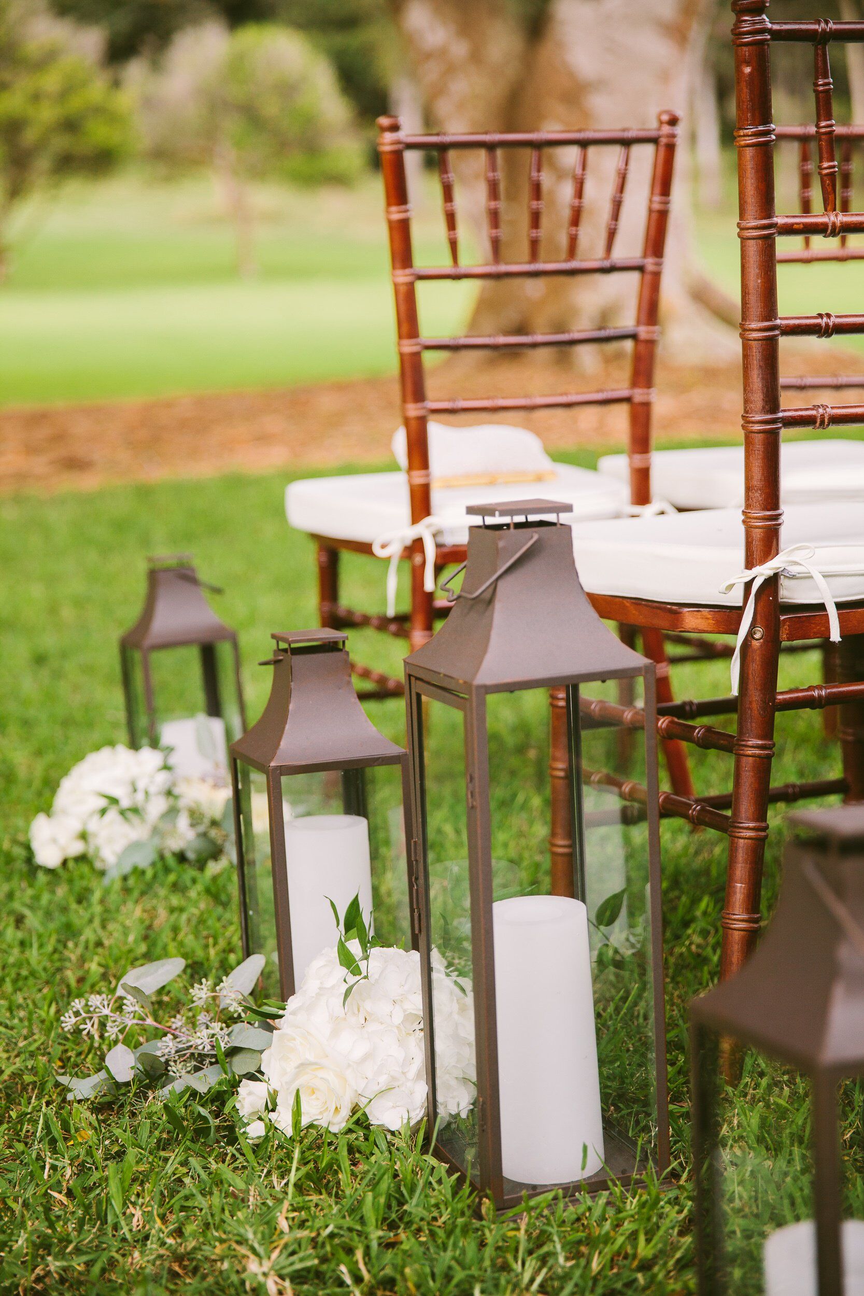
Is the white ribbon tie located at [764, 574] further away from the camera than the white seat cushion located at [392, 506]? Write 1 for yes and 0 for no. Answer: 0
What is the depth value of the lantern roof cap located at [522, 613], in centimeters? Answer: 170.5 centimeters.
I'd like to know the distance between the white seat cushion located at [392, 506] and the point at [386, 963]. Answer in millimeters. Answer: 807 millimeters.
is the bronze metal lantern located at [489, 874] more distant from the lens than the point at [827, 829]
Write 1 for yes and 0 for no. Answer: 1
